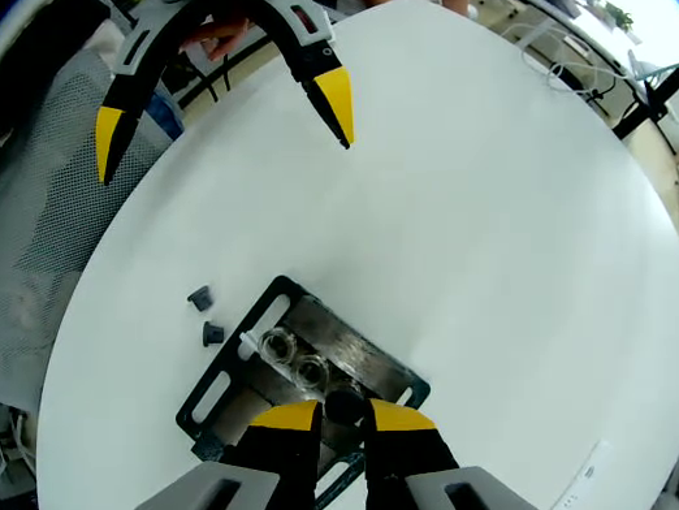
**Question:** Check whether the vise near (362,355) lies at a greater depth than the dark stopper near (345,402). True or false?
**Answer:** True.

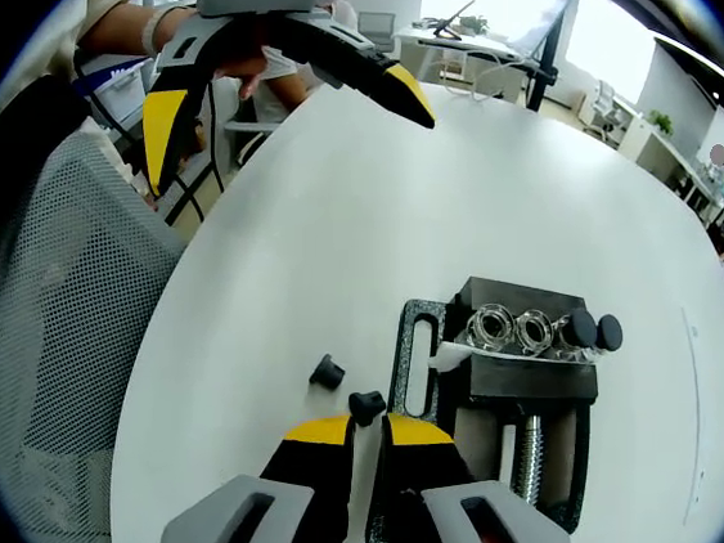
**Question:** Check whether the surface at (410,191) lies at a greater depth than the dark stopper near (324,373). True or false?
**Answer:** True.

